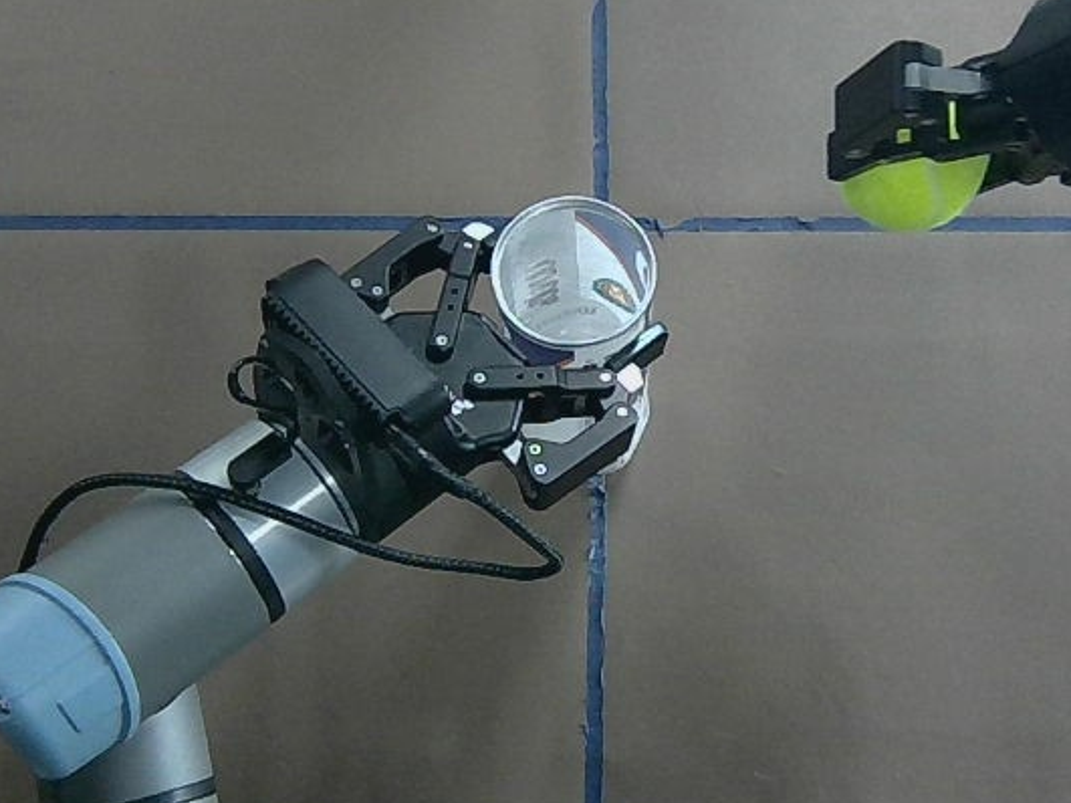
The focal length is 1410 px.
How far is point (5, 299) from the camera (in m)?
0.873
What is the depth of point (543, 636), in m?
0.799
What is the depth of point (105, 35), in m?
0.941
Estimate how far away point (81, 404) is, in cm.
85.4
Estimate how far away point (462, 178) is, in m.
0.905
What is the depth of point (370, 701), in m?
0.790
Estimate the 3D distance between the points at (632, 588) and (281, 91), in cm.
40.4
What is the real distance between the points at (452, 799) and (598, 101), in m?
0.450
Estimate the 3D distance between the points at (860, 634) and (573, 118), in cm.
38.0
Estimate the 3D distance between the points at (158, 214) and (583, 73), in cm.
28.9
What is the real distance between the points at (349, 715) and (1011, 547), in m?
0.391
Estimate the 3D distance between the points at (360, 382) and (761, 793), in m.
0.376
